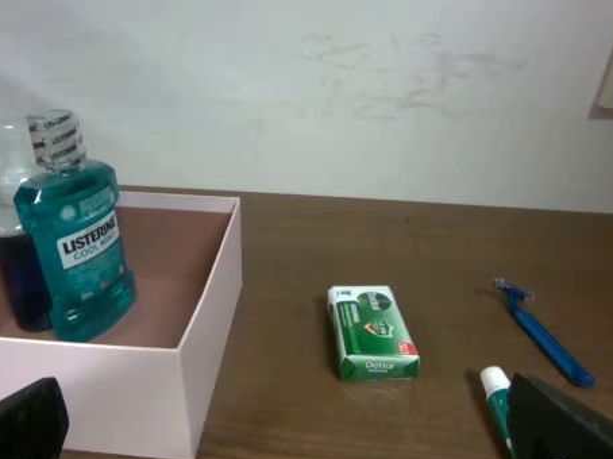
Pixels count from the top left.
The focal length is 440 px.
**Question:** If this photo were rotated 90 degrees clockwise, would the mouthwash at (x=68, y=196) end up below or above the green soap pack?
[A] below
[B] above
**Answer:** [B]

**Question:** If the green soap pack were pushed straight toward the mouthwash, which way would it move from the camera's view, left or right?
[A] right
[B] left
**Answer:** [B]

